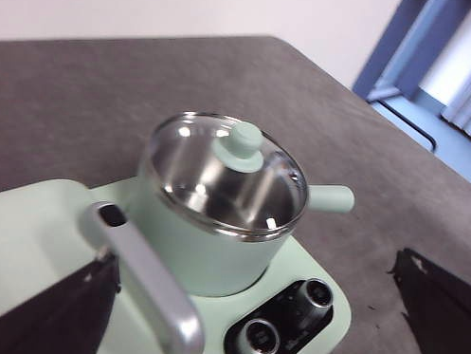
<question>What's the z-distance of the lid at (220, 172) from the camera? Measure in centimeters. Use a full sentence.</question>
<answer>The depth of the lid at (220, 172) is 36.8 centimeters.</answer>
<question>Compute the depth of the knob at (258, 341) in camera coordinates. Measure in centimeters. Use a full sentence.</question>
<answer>Seen from the camera, the knob at (258, 341) lies at a depth of 35.8 centimeters.</answer>
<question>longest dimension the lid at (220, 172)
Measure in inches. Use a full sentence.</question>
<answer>From one end to the other, the lid at (220, 172) is roughly 5.9 inches.</answer>
